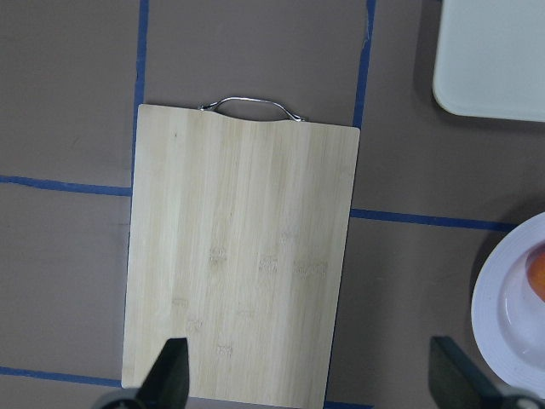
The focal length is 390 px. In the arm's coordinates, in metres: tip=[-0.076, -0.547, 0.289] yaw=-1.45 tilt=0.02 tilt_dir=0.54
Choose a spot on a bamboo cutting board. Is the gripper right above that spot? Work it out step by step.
Bamboo cutting board: pixel (243, 265)
Spot straight below the gripper: (290, 233)
Gap right in the picture ≈ -0.055 m
Gap up in the picture ≈ -0.037 m
Picture right, in the arm's axes = (cos(yaw), sin(yaw)) = (cos(-1.45), sin(-1.45)) = (0.121, -0.993)
Picture up, in the arm's axes = (-sin(yaw), cos(yaw)) = (0.993, 0.121)
Move = gap right × picture right + gap up × picture up = -0.055 × (0.121, -0.993) + (-0.037) × (0.993, 0.121) = (-0.043, 0.050) m
Target = tip + move = (-0.076, -0.547) + (-0.043, 0.050) = (-0.119, -0.497) m
Length of the move = √((-0.043)² + 0.050²) = 0.066 m
Lined up (within 0.02 m)? 0.066 ≥ 0.02, so no
